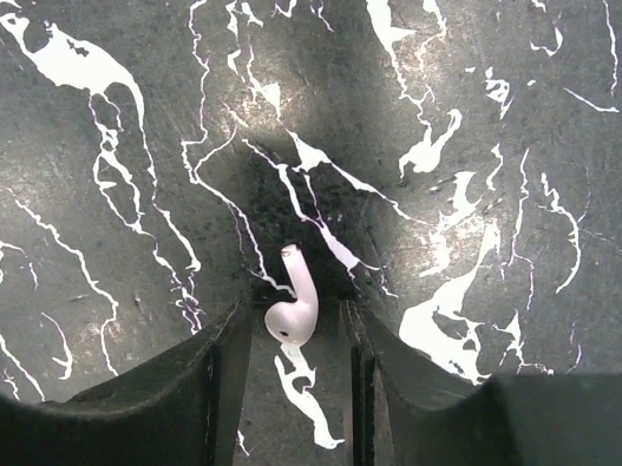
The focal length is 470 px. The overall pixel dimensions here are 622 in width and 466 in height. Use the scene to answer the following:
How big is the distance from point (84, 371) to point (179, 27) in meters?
0.123

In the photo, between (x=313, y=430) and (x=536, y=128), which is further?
(x=313, y=430)

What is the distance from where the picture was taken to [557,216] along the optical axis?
142mm

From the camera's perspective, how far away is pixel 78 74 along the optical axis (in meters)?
0.136

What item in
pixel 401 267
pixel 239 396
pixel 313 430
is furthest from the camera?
pixel 313 430

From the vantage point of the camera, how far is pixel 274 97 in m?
0.135

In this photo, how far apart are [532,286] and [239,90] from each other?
0.111 meters

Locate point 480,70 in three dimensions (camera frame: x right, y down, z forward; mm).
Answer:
(47, -45, 131)

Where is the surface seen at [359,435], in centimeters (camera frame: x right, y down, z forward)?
(1.1, 4.7, 10.4)

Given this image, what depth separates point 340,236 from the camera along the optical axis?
0.148 m

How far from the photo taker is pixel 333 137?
13.8 centimetres

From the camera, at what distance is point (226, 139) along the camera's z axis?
0.140 meters

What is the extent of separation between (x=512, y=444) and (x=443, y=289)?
0.391 feet

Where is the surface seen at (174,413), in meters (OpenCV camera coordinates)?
(-0.020, 0.027, 0.068)

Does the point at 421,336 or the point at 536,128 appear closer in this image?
the point at 536,128

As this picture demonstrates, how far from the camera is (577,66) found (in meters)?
0.129

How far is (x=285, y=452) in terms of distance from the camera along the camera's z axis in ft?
0.577

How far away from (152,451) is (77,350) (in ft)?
0.410

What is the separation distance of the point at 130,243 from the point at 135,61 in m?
0.055

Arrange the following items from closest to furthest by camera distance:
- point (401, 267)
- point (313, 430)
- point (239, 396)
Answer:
point (239, 396) < point (401, 267) < point (313, 430)

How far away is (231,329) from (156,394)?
4.6 cm

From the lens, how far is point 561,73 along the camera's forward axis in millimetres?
130
